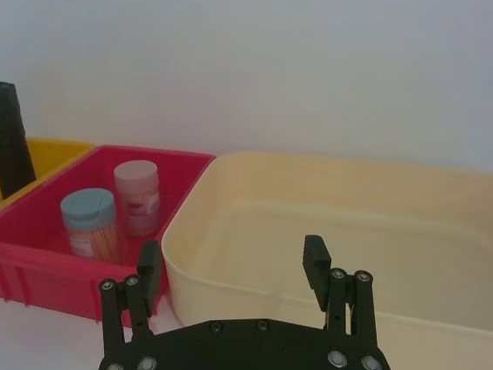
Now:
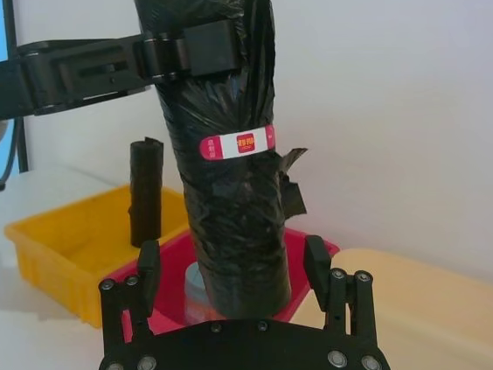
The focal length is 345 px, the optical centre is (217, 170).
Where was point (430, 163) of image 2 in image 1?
[285, 63]
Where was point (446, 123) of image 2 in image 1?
[292, 22]
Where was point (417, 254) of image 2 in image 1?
[288, 151]
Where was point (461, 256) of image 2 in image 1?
[322, 144]
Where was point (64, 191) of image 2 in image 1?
out of view
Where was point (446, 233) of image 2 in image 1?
[308, 126]
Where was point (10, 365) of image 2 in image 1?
out of view
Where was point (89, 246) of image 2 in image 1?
out of view
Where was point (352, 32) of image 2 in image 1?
out of view
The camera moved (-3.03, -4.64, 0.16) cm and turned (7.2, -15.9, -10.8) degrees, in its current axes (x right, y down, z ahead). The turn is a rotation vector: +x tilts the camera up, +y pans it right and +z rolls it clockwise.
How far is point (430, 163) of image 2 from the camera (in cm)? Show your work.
Same point in image 1: (285, 63)
Lens distortion: small
With the camera's turn undone = (285, 63) rotated by (-7.2, 15.9, 10.8) degrees = (406, 125)
Parallax in y = 125 - 163 = -38 px
Pixels from centre = 125 - 170 = -45 px
Depth = (focal length · move down - pixels from centre · move ahead) / parallax = (345 · (-4.64) - (-45) · 0.16) / (-38) = (-1600.8 - (-7.2)) / (-38) = -1593.6 / (-38) = 41.9 cm
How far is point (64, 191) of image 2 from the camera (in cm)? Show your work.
Same point in image 1: out of view, so can't triangulate
Depth ≈ 68.6 cm
